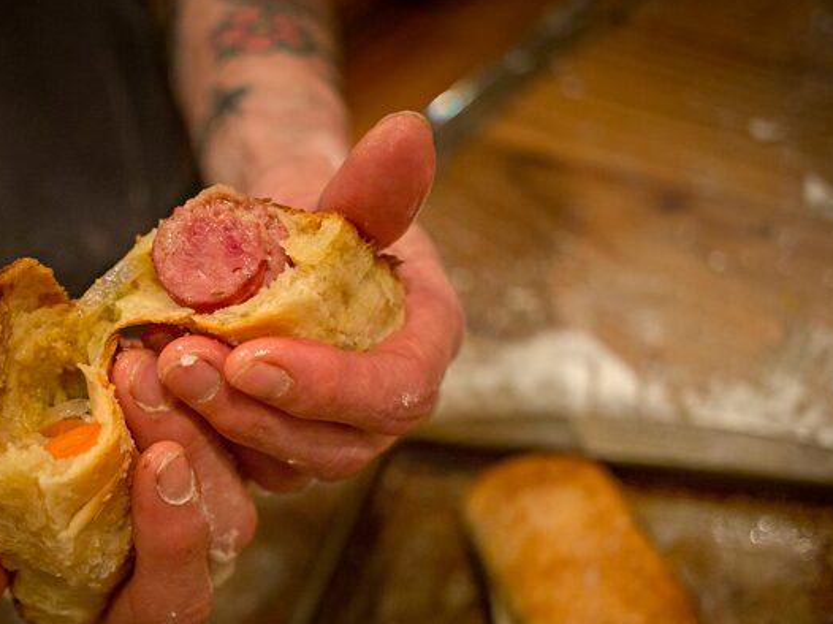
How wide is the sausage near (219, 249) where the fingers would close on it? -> 3.5 cm.
